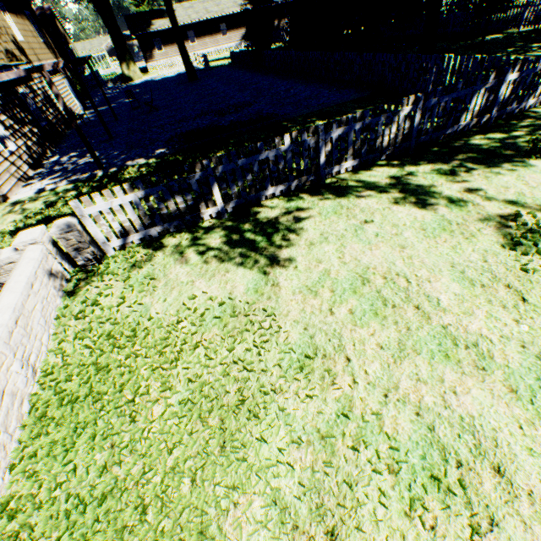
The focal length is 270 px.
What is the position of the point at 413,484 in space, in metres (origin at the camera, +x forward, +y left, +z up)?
(2.34, -1.24, -1.85)

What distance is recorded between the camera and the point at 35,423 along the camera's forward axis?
3305 millimetres

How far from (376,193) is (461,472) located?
16.0 feet

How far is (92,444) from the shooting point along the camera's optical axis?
9.78 ft

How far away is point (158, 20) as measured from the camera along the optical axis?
127ft

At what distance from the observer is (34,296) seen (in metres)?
4.29

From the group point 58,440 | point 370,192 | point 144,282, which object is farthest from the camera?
point 370,192

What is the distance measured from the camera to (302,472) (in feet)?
8.29

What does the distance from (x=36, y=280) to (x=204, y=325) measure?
3.02 metres

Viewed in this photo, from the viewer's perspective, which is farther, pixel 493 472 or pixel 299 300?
pixel 299 300

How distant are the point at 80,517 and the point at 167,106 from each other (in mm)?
20649

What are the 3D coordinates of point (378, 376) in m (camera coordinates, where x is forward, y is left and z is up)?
(3.04, -1.21, -1.19)

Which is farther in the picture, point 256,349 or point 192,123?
point 192,123

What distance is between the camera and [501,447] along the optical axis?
242cm

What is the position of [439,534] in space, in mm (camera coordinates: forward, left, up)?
(2102, -1310, -2052)

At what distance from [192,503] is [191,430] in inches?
24.2

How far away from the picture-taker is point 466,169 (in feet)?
19.4

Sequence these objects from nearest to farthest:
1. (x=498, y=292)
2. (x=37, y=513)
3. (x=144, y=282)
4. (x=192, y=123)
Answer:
(x=37, y=513) < (x=498, y=292) < (x=144, y=282) < (x=192, y=123)

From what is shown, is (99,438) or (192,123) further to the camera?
(192,123)

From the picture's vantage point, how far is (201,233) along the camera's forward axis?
19.1 feet

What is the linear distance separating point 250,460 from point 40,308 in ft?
13.4

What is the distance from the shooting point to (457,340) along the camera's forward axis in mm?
3191

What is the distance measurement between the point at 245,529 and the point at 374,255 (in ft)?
12.4
